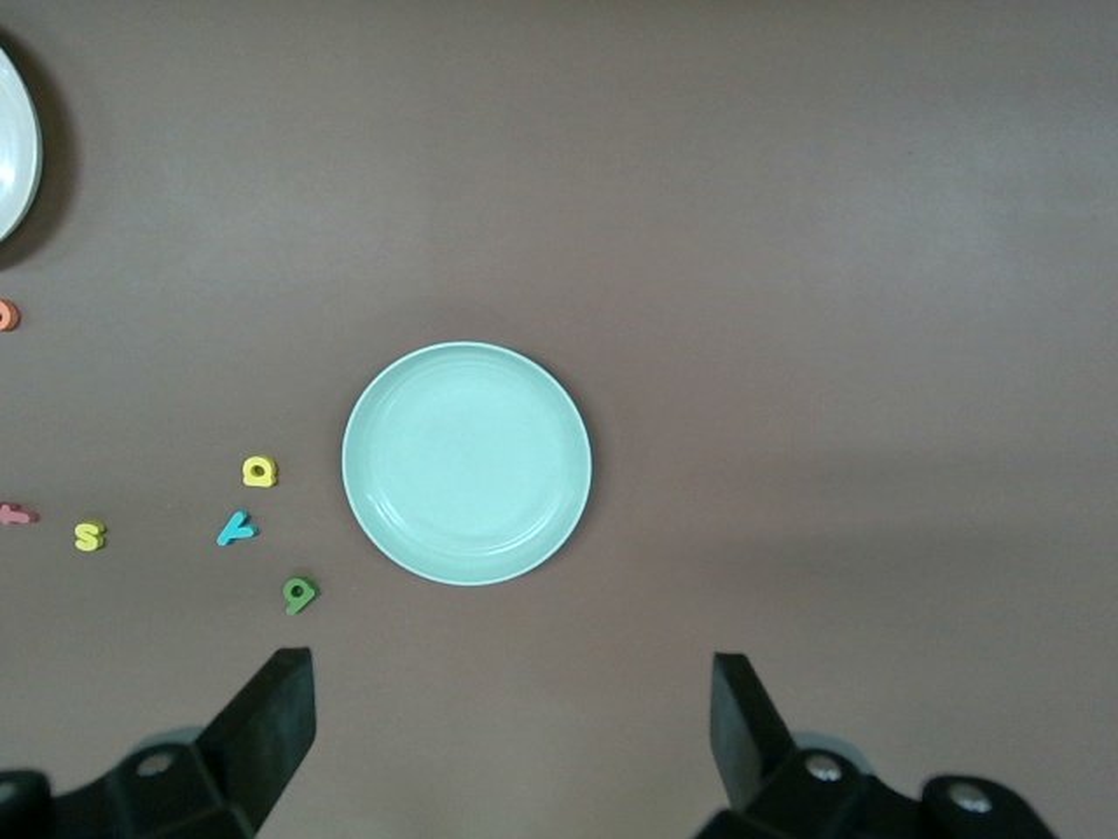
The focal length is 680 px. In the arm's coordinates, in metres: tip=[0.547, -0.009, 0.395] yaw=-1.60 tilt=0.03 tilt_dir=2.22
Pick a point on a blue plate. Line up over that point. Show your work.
Blue plate: pixel (467, 444)
Where the gripper would land: (555, 433)
Gap right in the picture ≈ -0.073 m
Gap up in the picture ≈ -0.010 m
Picture right, in the arm's axes = (cos(yaw), sin(yaw)) = (cos(-1.60), sin(-1.60)) = (-0.029, -1.000)
Picture up, in the arm's axes = (-sin(yaw), cos(yaw)) = (1.000, -0.029)
Move = gap right × picture right + gap up × picture up = -0.073 × (-0.029, -1.000) + (-0.010) × (1.000, -0.029) = (-0.008, 0.073) m
New position = tip + move = (0.547, -0.009) + (-0.008, 0.073) = (0.539, 0.064) m
Length of the move = √((-0.008)² + 0.073²) = 0.073 m
Lined up to begin with (within 0.02 m)? 0.073 ≥ 0.02, so no
